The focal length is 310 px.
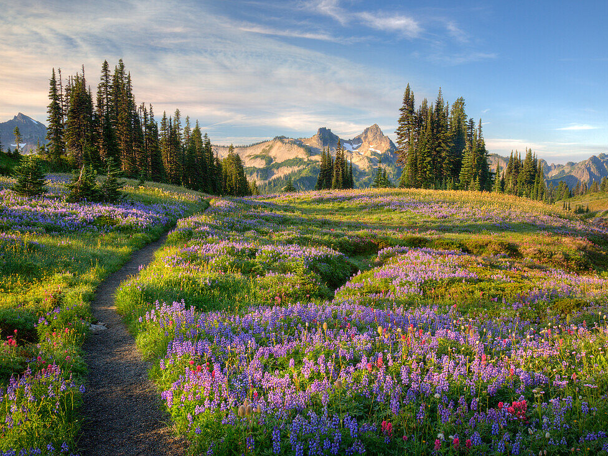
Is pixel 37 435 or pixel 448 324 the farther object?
pixel 448 324

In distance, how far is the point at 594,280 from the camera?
10.0 metres

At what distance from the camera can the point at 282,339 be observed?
6087 mm

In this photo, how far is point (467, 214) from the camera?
89.6 feet

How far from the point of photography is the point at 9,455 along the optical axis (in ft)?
12.1

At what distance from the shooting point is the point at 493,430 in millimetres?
3638

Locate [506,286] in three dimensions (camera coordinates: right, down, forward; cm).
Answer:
(643, 185, 965)

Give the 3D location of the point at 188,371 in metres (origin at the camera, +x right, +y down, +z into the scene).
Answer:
(-1.83, 2.29, 5.12)

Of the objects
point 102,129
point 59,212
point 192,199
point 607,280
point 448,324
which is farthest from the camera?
point 102,129

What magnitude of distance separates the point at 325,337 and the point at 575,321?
5889 mm

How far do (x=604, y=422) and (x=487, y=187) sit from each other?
277ft

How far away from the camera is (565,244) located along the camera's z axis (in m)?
16.9

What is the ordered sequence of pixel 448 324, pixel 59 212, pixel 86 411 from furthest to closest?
1. pixel 59 212
2. pixel 448 324
3. pixel 86 411

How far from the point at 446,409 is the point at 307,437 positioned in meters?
1.77

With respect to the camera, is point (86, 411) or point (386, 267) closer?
point (86, 411)

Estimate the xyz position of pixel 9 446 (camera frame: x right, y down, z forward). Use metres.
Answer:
(-3.48, 2.59, 3.89)

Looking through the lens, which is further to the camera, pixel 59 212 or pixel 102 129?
pixel 102 129

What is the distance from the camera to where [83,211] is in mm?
18575

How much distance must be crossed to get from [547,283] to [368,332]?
732 centimetres

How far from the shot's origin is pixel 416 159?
65149mm

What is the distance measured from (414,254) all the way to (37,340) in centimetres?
1298

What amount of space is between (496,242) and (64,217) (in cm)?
2351

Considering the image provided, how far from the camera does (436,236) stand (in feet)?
63.9
